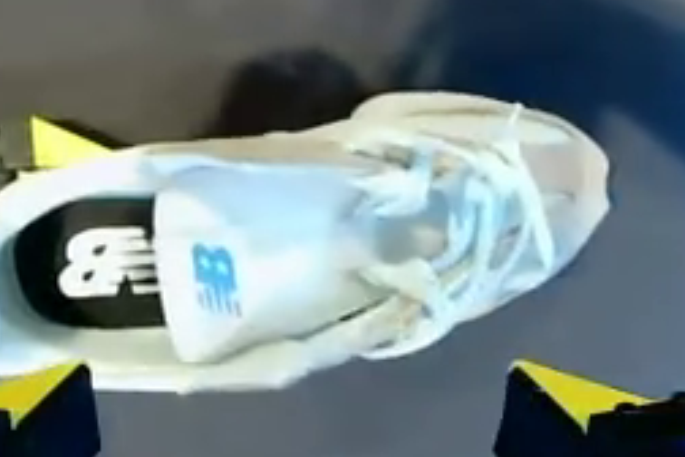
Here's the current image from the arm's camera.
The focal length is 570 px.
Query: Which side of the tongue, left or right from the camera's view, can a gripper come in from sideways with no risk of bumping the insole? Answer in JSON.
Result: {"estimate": "right"}
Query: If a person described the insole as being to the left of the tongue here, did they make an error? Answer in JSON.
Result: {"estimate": "no"}
